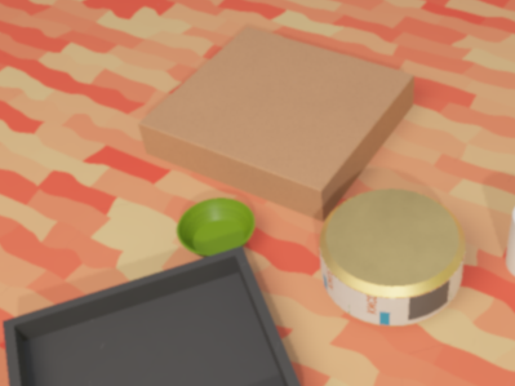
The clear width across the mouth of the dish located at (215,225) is 0.047 meters.
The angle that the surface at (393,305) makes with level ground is 90 deg.
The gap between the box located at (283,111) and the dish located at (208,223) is 0.020 meters.
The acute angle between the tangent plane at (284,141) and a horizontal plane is 0 deg.
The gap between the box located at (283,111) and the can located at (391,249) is 0.018 meters.
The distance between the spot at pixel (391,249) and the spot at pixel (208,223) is 0.133 meters.
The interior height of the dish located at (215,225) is 0.012 meters.
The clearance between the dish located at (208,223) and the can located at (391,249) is 0.046 meters.
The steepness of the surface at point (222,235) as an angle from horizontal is 0 deg.
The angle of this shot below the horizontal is 44 deg.
